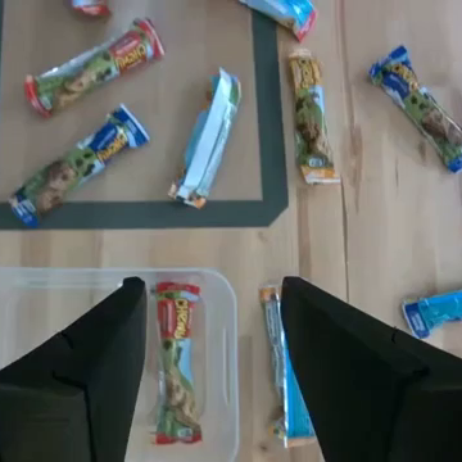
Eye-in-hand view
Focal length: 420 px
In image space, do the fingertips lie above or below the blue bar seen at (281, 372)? Above
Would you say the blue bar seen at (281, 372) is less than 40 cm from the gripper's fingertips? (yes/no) Yes
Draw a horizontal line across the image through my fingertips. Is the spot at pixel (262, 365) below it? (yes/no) Yes
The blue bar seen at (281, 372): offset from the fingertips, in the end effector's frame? 7.0 cm right, then 17.6 cm down, then 18.5 cm forward
